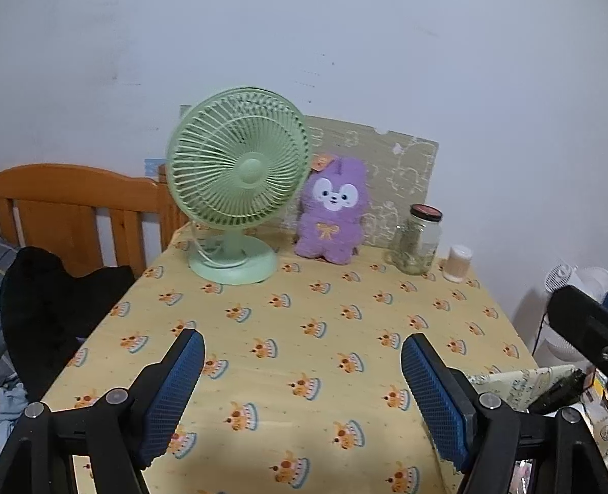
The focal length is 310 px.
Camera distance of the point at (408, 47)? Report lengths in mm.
555 millimetres
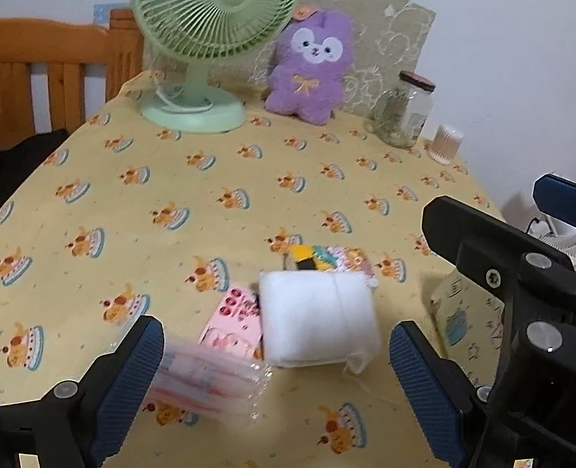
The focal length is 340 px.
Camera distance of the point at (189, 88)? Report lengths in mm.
483 millimetres
